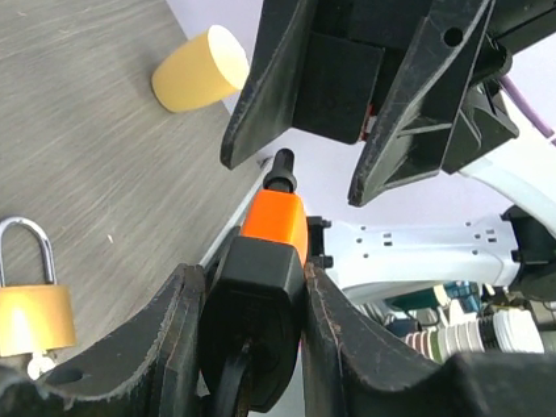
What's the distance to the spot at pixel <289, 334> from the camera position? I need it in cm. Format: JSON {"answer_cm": 11.8}
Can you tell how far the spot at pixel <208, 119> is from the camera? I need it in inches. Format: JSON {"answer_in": 28.9}
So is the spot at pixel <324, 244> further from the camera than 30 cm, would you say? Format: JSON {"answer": true}
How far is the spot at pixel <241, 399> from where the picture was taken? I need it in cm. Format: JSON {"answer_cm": 11.2}
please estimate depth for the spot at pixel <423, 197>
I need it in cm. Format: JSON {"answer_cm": 83.5}
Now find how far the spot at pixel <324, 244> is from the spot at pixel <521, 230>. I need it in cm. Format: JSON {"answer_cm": 19.2}
